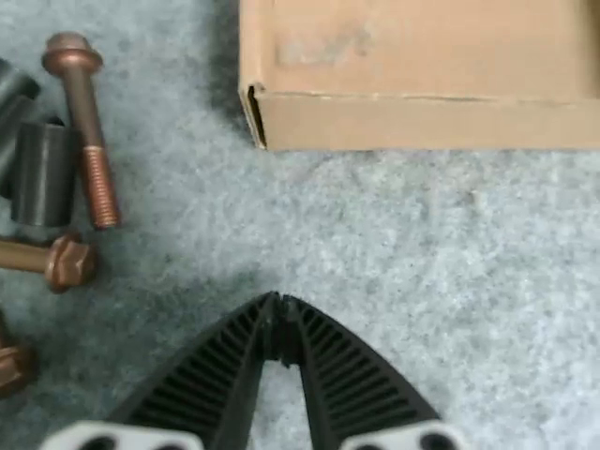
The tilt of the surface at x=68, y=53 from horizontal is 29 deg.
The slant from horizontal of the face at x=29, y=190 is 15 deg.
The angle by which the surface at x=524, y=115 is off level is 86 deg.
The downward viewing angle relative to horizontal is 76 deg.
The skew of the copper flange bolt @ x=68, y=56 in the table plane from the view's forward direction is 20 deg.
